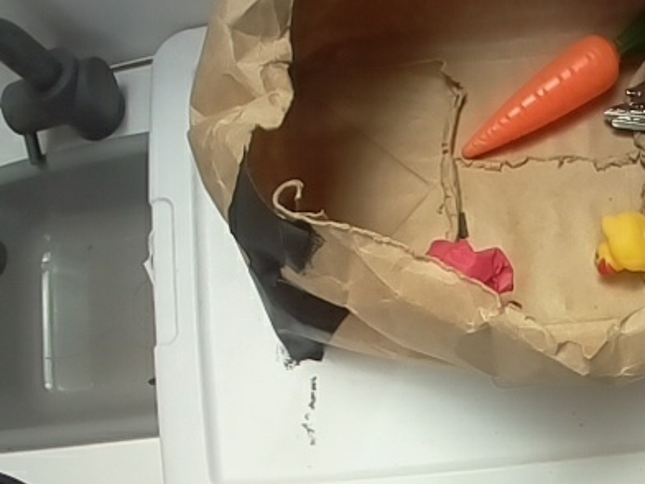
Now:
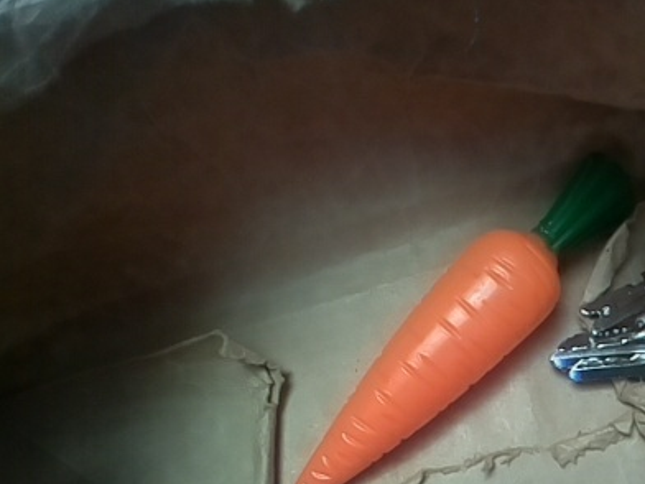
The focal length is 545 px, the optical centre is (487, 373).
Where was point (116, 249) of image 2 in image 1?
[395, 2]
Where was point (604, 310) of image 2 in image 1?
[638, 93]
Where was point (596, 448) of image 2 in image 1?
[616, 165]
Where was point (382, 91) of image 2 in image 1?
out of view
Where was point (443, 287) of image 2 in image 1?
[559, 59]
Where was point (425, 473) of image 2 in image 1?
[527, 158]
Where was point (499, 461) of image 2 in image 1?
[565, 160]
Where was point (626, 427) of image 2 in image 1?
[634, 156]
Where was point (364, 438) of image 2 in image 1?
[506, 126]
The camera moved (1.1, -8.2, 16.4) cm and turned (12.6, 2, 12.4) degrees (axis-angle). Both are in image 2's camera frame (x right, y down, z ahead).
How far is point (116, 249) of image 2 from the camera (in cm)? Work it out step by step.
In image 1: (395, 2)
Lens distortion: too large to triangulate
Depth: about 14.6 cm
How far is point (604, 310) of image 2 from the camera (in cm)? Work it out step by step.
In image 1: (638, 93)
Lens distortion: too large to triangulate
Depth: about 15.9 cm
